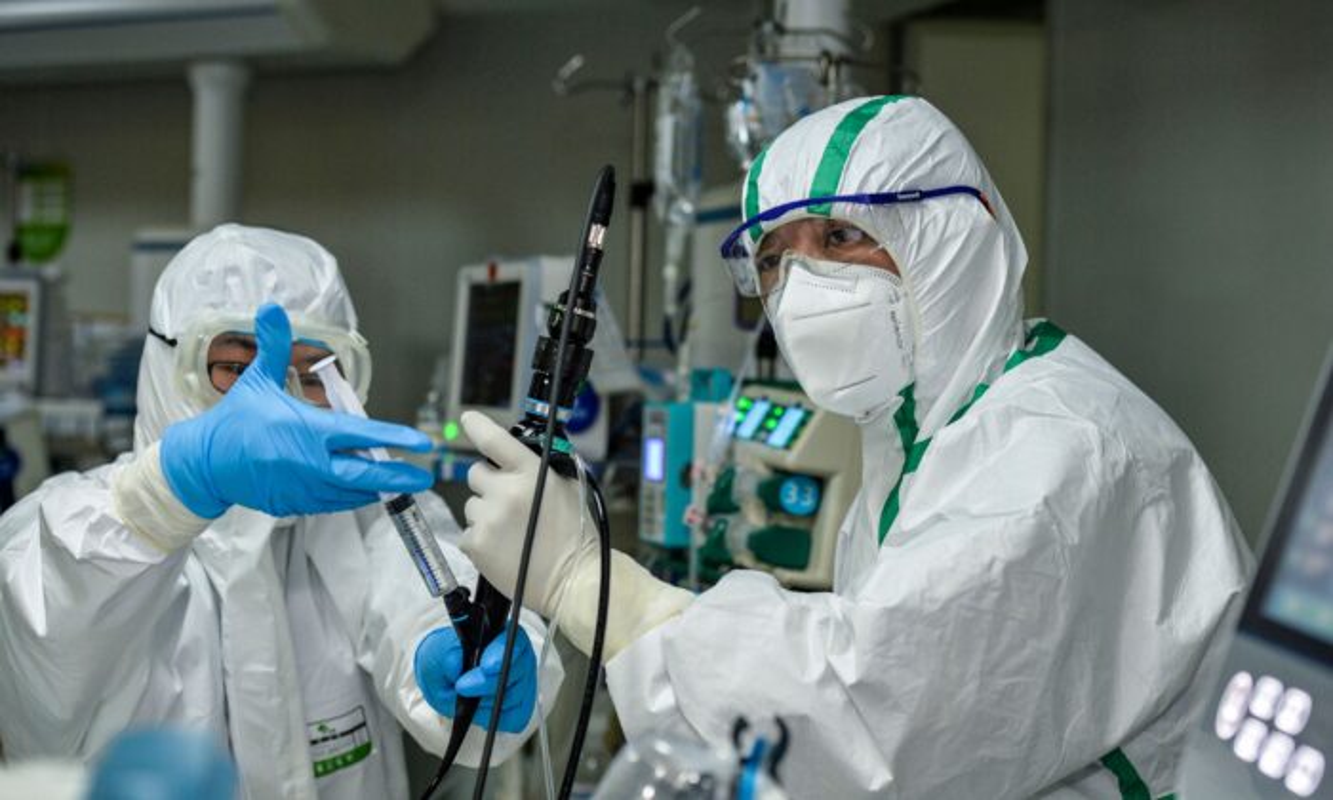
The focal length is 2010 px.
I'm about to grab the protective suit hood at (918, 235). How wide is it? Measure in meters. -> 0.23 meters
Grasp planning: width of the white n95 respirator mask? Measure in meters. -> 0.13 meters
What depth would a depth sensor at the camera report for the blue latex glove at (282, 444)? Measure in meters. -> 1.32 meters
